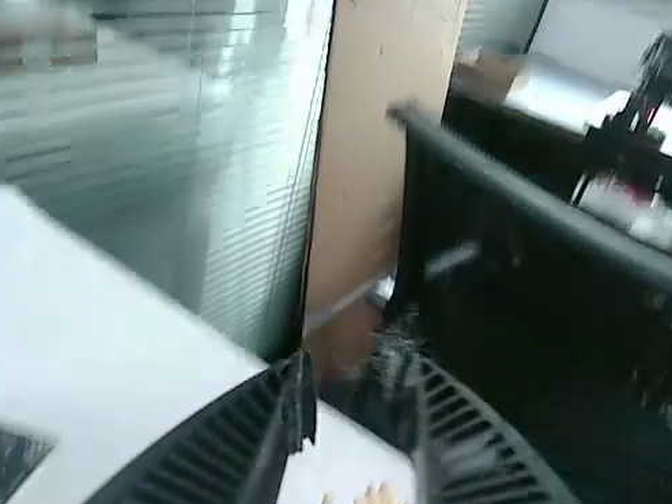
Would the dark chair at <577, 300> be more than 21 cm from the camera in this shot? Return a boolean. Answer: True
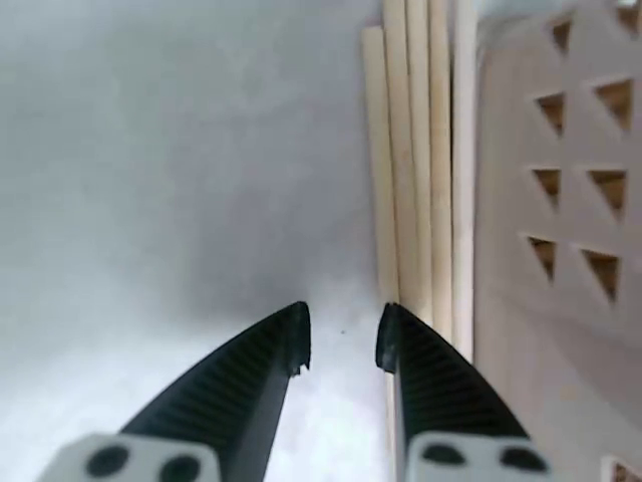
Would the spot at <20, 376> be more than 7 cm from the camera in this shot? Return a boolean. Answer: True
